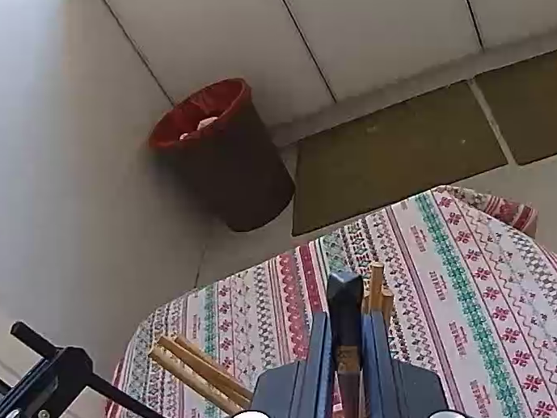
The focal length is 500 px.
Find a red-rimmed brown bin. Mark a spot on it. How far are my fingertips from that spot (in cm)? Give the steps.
Where the fingertips would meet: pixel (353, 344), depth ≈ 12.9 cm
Red-rimmed brown bin: pixel (225, 158), depth ≈ 105.8 cm
Ahead = object depth - fingertip depth = 105.8 - 12.9 = 92.9 cm
Right of the fingertips ≈ -27.0 cm
Down from the fingertips ≈ -14.2 cm
Total distance = √(ahead² + right² + down²) = √(92.9² + (-27.0)² + (-14.2)²) = 97.8 cm
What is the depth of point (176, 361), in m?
0.33
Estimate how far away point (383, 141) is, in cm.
123.8
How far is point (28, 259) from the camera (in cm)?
66.6
